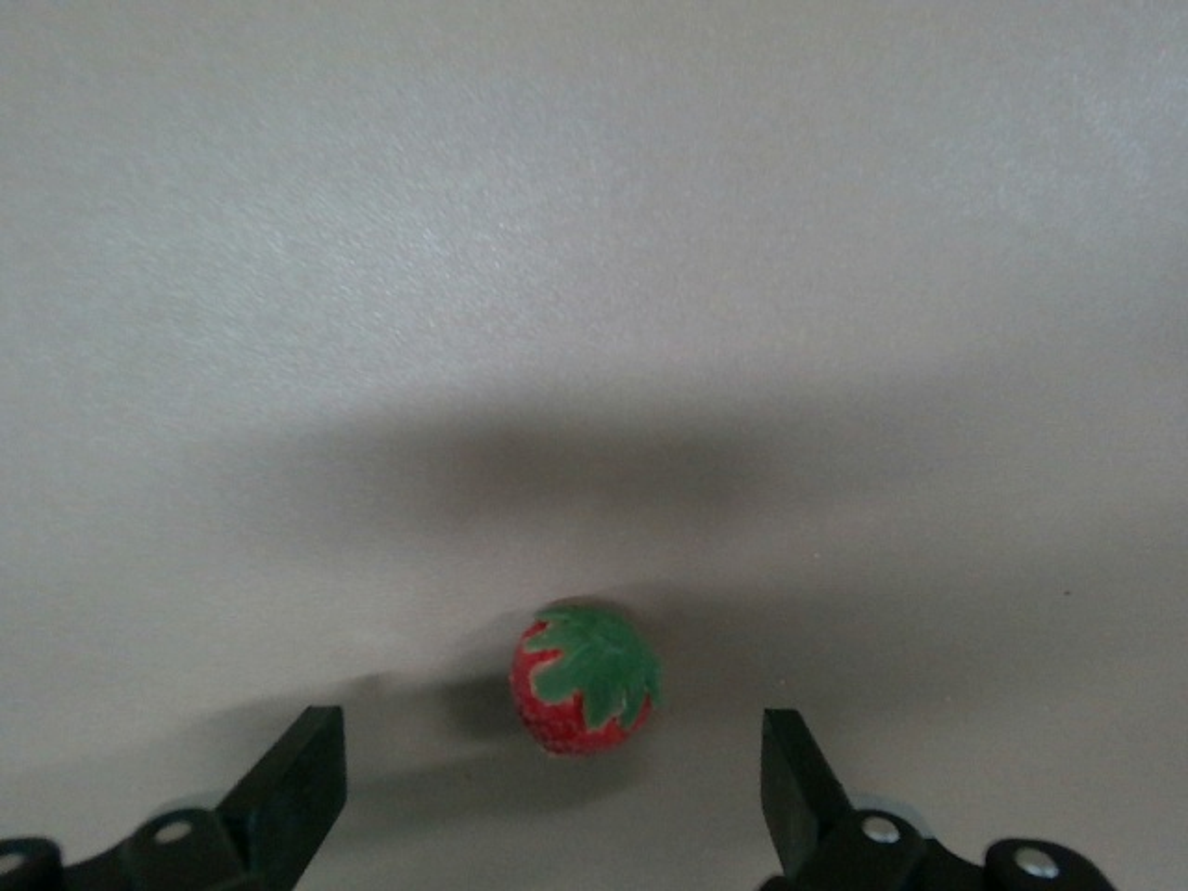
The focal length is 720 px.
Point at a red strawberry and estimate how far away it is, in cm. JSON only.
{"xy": [583, 669], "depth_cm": 14.5}
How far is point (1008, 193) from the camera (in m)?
0.160
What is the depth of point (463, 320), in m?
0.151
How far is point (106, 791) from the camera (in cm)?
15.4
